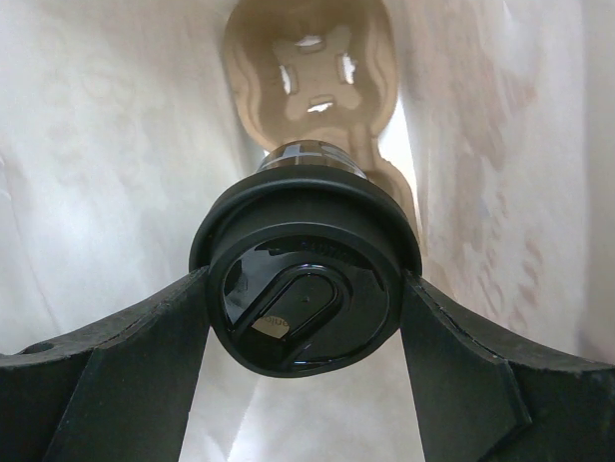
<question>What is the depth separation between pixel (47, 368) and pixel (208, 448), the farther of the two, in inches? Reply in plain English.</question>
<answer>Along the optical axis, pixel (208, 448) lies beyond pixel (47, 368) by 11.1 inches.</answer>
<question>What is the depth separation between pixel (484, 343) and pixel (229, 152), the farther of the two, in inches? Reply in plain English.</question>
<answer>Along the optical axis, pixel (229, 152) lies beyond pixel (484, 343) by 8.8 inches.</answer>
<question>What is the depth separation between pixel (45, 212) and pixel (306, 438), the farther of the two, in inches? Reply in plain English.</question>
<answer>Along the optical axis, pixel (306, 438) lies beyond pixel (45, 212) by 3.5 inches.</answer>
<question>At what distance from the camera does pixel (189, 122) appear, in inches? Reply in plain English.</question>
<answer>Looking through the camera, pixel (189, 122) is about 11.5 inches away.</answer>
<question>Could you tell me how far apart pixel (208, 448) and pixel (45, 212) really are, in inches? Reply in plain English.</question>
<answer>As the crow flies, pixel (208, 448) to pixel (45, 212) is 9.2 inches.</answer>
